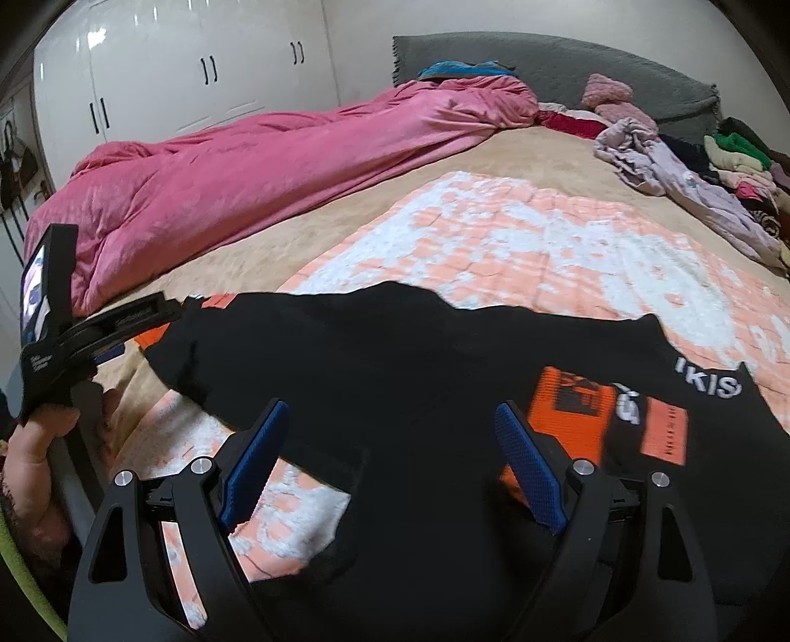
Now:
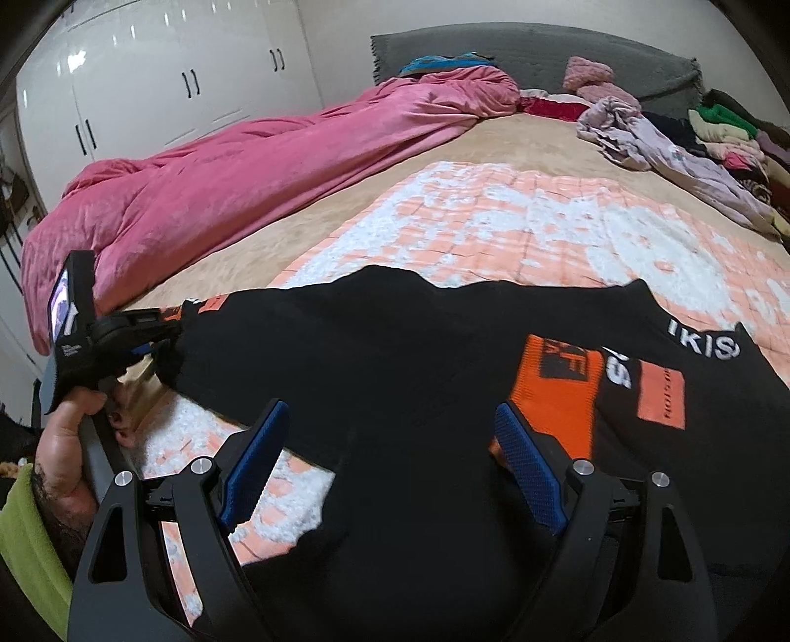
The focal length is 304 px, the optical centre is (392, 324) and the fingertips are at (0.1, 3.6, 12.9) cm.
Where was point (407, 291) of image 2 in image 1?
[423, 308]
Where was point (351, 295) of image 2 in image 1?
[365, 307]
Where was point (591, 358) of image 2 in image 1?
[603, 394]
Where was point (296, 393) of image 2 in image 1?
[301, 399]
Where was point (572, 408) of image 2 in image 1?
[582, 442]
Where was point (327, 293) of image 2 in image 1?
[340, 302]
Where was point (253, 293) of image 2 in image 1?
[262, 295]
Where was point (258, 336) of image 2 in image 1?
[266, 341]
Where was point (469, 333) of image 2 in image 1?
[486, 360]
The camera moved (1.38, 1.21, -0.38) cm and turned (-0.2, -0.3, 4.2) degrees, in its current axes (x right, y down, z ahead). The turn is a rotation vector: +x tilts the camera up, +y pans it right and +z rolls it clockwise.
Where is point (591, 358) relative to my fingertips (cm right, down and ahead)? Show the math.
Match in image 1: (603, 394)
Lens distortion: too large to triangulate
Depth ≈ 15.3 cm
Right of the camera ≈ 11.9 cm
Down from the camera ≈ 2.0 cm
Offset = (right, down, depth) - fingertips = (11.9, 2.0, 15.3) - (0.1, 3.6, 12.9) = (11.8, -1.6, 2.4) cm
If I closed now, would that point be between the fingertips? no
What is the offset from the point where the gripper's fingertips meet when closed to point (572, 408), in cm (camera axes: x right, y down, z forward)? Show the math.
Match in image 1: (582, 442)
Lens distortion: too large to triangulate
Depth ≈ 14.1 cm
Right of the camera ≈ 9.9 cm
Down from the camera ≈ 4.6 cm
Offset = (right, down, depth) - fingertips = (9.9, 4.6, 14.1) - (0.1, 3.6, 12.9) = (9.8, 1.0, 1.2) cm
If I closed now, would that point be between the fingertips? no
